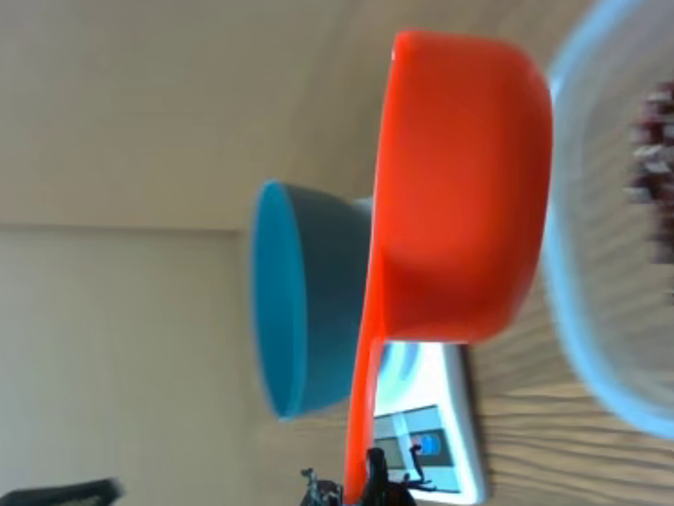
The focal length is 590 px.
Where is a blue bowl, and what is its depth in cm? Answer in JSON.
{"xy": [310, 233], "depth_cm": 34.8}
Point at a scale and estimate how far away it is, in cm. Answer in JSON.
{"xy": [423, 417], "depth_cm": 38.6}
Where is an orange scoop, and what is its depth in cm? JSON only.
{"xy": [463, 151], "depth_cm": 10.2}
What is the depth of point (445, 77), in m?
0.103
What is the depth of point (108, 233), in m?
1.094
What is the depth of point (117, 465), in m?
1.047
